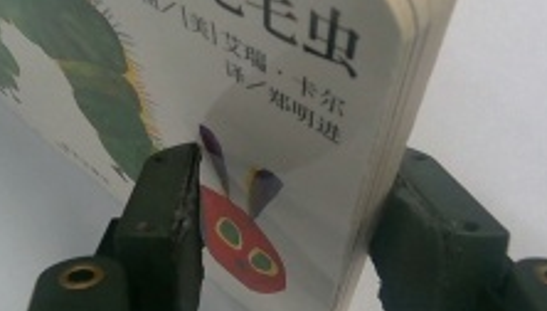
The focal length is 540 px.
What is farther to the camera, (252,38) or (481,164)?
(481,164)

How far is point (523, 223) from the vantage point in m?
0.18

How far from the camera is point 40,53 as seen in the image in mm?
141

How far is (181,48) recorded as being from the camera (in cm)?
8.0

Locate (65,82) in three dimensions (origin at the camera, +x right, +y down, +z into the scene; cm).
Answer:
(-5.7, -2.0, 14.4)

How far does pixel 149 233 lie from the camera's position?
7.0cm

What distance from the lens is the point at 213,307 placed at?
0.530 feet

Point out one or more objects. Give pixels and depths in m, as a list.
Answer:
- book (235, 45): 0.072 m

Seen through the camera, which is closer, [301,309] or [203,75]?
[203,75]

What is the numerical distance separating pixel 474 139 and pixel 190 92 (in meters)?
0.14

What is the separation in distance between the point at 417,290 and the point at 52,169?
150 millimetres

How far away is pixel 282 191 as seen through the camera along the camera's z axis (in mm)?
88

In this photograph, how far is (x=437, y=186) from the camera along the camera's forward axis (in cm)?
8.5

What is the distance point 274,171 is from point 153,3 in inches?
1.23

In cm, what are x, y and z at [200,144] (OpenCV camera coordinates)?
(-1.3, -0.2, 9.6)

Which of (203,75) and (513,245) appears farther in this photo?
(513,245)

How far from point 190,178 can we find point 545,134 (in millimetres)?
157

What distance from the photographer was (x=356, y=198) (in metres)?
0.08
